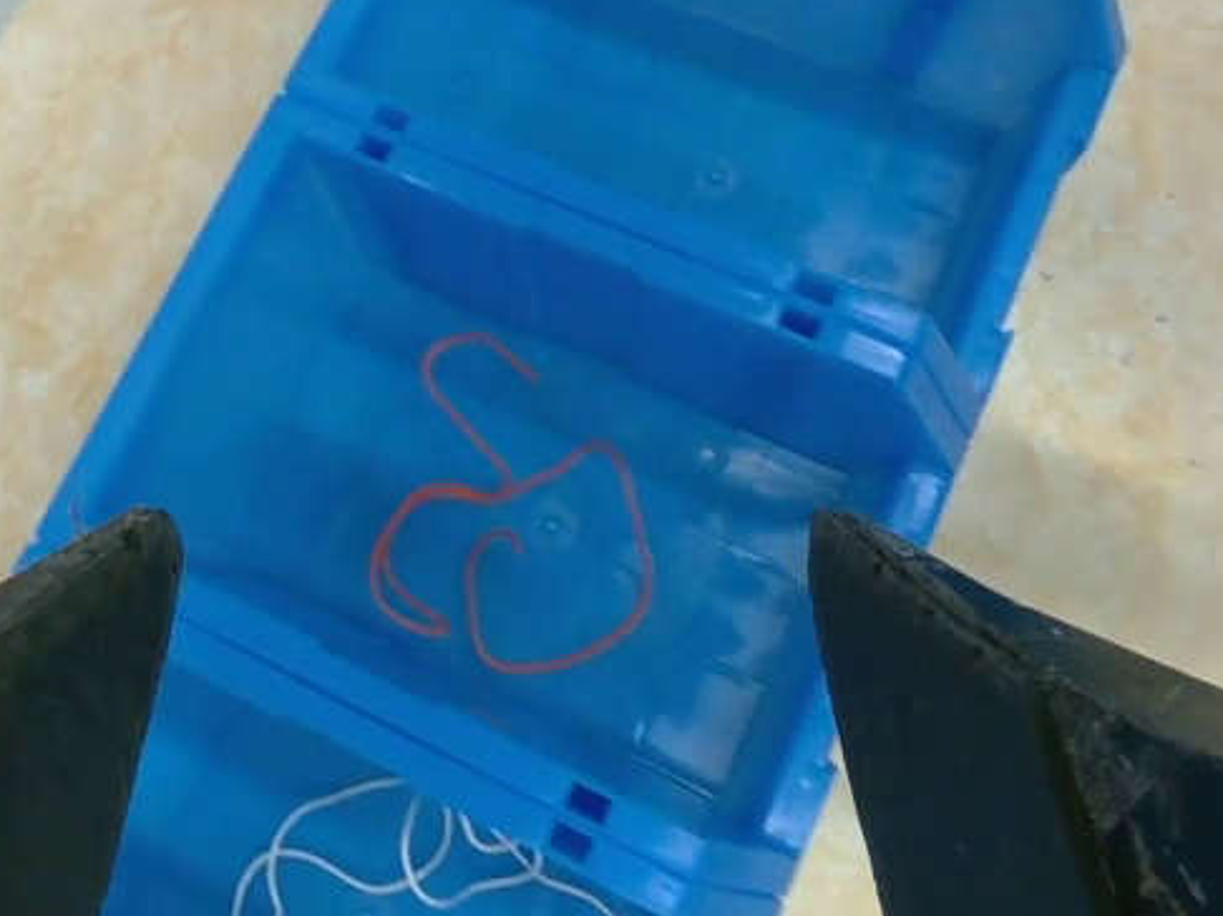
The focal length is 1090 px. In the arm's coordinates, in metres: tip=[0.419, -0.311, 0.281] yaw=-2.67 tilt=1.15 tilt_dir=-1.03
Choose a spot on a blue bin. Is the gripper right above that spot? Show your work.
Blue bin: pixel (748, 26)
Going straight down, the gripper lands at: (595, 634)
Error right in the image ≈ 0.069 m
Error up in the image ≈ 0.237 m
Image right, in the arm's axes = (cos(yaw), sin(yaw)) = (cos(-2.67), sin(-2.67)) = (-0.891, -0.454)
Image up, in the arm's axes = (-sin(yaw), cos(yaw)) = (0.454, -0.891)
Move = error right × image right + error up × image up = 0.069 × (-0.891, -0.454) + 0.237 × (0.454, -0.891) = (0.046, -0.242) m
Goal = tip + move = (0.419, -0.311) + (0.046, -0.242) = (0.465, -0.553) m
Length of the move = √(0.046² + (-0.242)²) = 0.246 m
Lined up (within 0.02 m)? 0.246 ≥ 0.02, so no
